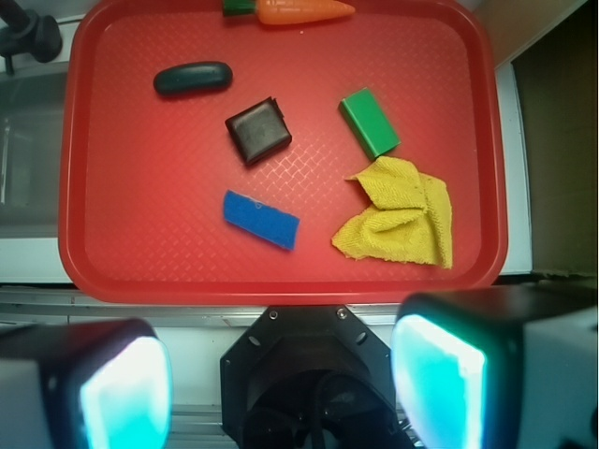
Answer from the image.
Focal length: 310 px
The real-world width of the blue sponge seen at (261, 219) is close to three centimetres.
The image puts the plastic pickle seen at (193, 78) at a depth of twenty-six centimetres.
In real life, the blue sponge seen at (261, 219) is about six centimetres long.
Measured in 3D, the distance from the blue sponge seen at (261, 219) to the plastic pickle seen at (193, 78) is fourteen centimetres.
